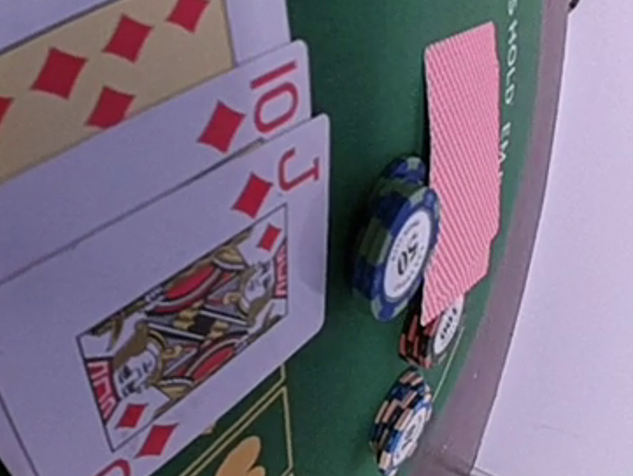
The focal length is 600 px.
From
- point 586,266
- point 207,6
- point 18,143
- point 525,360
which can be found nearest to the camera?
point 18,143

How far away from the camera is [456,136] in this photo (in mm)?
195

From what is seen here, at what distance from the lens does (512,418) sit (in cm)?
58.7

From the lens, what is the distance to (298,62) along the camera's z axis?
0.12m

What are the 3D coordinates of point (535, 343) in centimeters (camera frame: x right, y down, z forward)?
(20.6, 9.7, 52.7)

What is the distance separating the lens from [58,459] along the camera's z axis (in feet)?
0.32

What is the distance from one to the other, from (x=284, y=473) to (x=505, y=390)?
1.473ft

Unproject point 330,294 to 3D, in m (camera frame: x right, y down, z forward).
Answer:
(0.004, 0.015, 0.163)

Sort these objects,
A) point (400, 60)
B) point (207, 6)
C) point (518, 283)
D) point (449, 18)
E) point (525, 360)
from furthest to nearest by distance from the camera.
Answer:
point (525, 360) > point (518, 283) > point (449, 18) > point (400, 60) > point (207, 6)

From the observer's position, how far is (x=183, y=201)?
103 mm

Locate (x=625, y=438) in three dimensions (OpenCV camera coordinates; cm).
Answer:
(30.6, 19.3, 51.1)

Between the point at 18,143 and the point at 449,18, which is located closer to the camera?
the point at 18,143

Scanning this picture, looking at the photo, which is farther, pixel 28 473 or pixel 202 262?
pixel 202 262

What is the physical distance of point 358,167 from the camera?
0.505 feet

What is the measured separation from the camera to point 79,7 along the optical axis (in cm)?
7.3

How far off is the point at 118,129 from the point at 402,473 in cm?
28.9

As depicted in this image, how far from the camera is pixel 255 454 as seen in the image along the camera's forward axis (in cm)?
16.0

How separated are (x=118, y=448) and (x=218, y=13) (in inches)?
3.35

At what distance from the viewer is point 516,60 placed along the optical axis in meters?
0.25

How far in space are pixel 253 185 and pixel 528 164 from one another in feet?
0.87

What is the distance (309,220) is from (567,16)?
11.42 inches

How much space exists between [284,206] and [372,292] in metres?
0.04
